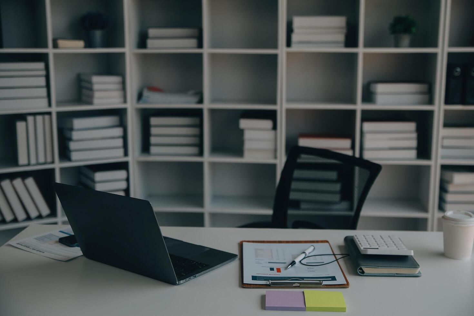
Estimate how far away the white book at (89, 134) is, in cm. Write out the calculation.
Endpoints: (64, 135), (123, 132)
True size ≈ 35.9 cm
Apparent size = √((123 - 64)² + (135 - 132)²) = 59 px
Focal length ≈ 480 px
Depth = focal length × true size / apparent size = 480 × 35.9 / 59 = 292.1 cm
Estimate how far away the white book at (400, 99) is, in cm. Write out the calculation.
Endpoints: (371, 99), (429, 99)
True size ≈ 35.0 cm
Apparent size = 429 - 371 = 58 px
Depth = focal length × true size / apparent size = 480 × 35.0 / 58 = 289.7 cm
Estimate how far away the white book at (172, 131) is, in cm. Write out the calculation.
Endpoints: (149, 131), (200, 131)
True size ≈ 32.3 cm
Apparent size = 200 - 149 = 51 px
Depth = focal length × true size / apparent size = 480 × 32.3 / 51 = 304.0 cm
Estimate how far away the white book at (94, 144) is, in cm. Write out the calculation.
Endpoints: (66, 146), (123, 143)
True size ≈ 34.5 cm
Apparent size = √((123 - 66)² + (146 - 143)²) = 57 px
Depth = focal length × true size / apparent size = 480 × 34.5 / 57 = 290.5 cm
